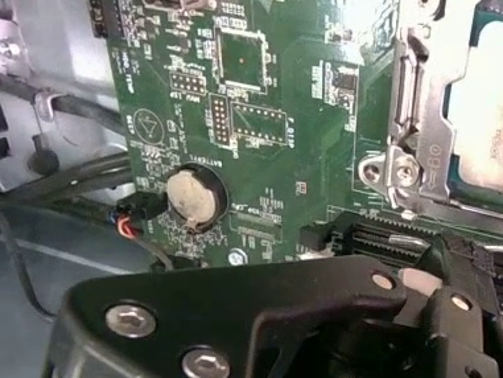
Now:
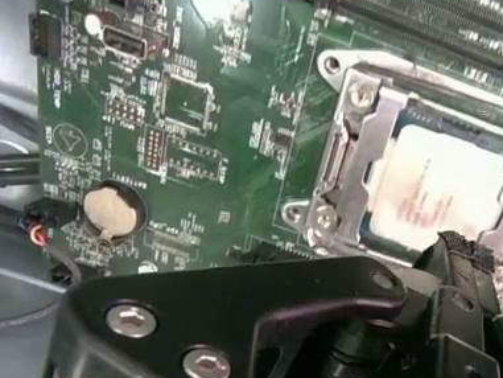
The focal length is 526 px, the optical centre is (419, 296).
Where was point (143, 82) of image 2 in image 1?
[198, 45]
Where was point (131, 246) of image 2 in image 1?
[219, 233]
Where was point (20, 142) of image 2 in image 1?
[120, 141]
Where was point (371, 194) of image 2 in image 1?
[455, 131]
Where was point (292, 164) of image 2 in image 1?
[362, 110]
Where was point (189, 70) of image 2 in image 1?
[238, 19]
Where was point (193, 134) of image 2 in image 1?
[255, 94]
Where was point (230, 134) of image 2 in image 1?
[291, 86]
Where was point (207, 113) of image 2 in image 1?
[265, 66]
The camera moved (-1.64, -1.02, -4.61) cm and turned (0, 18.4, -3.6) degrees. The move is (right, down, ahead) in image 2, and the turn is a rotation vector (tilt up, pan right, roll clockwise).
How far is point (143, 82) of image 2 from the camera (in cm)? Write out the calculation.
In image 1: (198, 45)
Lens distortion: small
Without the rotation = (198, 45) rotated by (0, -18.4, 3.6) degrees = (-19, -32)
Parallax in x = -19 - 143 = -162 px
Pixels from centre = -19 - 419 = -438 px
Depth = (focal length * move right - pixels from centre * move ahead) / parallax = (526 * (-1.64) - (-438) * (-4.61)) / (-162) = (-862.64 - 2019.18) / (-162) = -2881.82 / (-162) = 17.8 cm
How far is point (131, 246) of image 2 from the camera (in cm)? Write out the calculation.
In image 1: (219, 233)
Lens distortion: small
Without the rotation = (219, 233) rotated by (0, -18.4, 3.6) degrees = (-4, 199)
Parallax in x = -4 - 131 = -135 px
Pixels from centre = -4 - 419 = -423 px
Depth = (focal length * move right - pixels from centre * move ahead) / parallax = (526 * (-1.64) - (-423) * (-4.61)) / (-135) = (-862.64 - 1950.03) / (-135) = -2812.67 / (-135) = 20.8 cm
